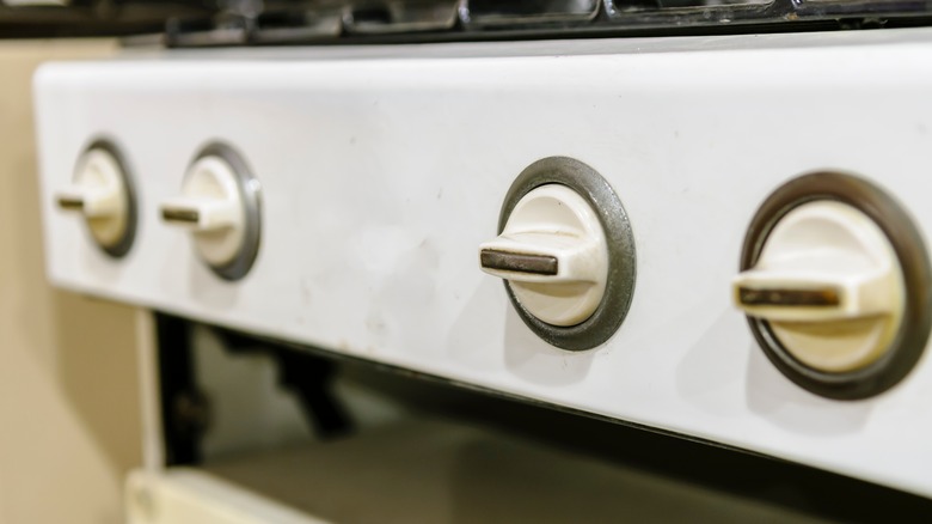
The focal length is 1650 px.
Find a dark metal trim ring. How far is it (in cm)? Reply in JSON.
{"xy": [613, 238], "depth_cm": 50.0}
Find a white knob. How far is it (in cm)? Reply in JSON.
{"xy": [827, 286], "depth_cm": 42.6}
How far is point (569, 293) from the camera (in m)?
0.509
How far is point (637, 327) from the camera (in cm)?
50.1
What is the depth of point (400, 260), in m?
0.575
